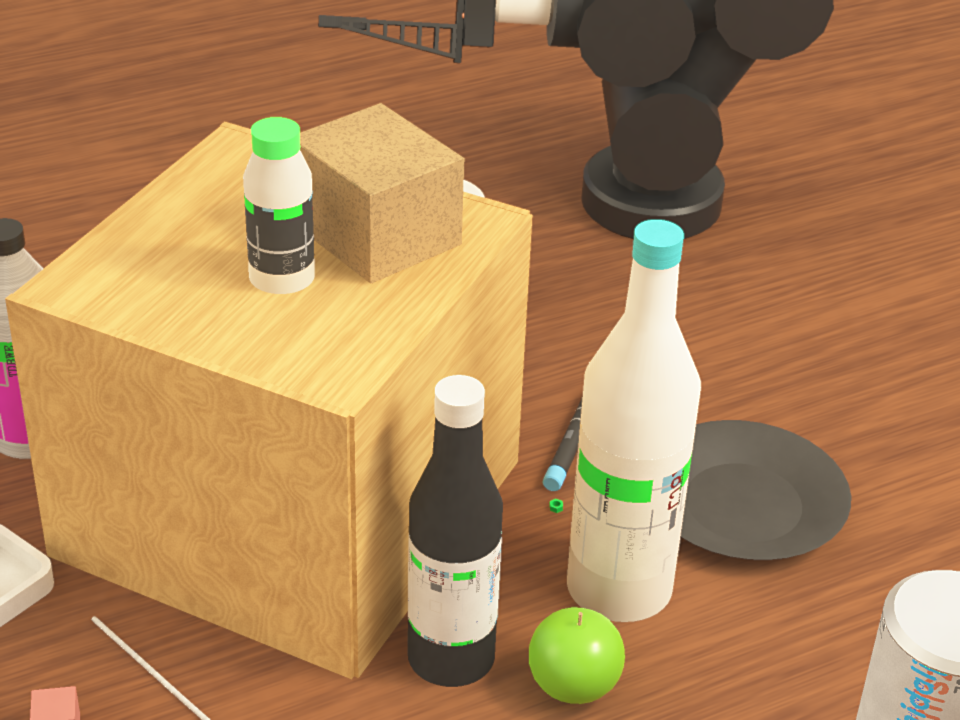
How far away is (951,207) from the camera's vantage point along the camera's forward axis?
5.497 feet

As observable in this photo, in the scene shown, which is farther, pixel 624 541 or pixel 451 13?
pixel 451 13

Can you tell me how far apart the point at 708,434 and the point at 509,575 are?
21.4cm

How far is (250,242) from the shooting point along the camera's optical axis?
3.696ft

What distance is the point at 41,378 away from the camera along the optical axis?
1154 mm

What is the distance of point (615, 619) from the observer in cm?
123.1

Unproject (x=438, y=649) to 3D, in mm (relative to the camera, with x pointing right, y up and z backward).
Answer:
(-27, -191, -1159)

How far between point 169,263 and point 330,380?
16.6 centimetres

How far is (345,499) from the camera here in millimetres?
1083

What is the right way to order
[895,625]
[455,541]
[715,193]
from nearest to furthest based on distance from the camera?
[895,625] < [455,541] < [715,193]

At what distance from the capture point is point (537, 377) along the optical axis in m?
1.448

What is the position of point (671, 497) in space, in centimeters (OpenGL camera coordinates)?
(12.8, -9.2, -117.1)

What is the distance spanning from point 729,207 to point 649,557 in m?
0.557

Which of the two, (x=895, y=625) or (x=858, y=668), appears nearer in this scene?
(x=895, y=625)

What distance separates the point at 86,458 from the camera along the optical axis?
1.180 m

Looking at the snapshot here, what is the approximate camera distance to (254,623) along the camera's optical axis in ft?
3.926

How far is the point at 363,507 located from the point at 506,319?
0.678 ft

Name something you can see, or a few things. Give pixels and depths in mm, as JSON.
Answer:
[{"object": "box", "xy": [383, 192], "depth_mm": 1116}, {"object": "bottle", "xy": [635, 444], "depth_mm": 1133}]
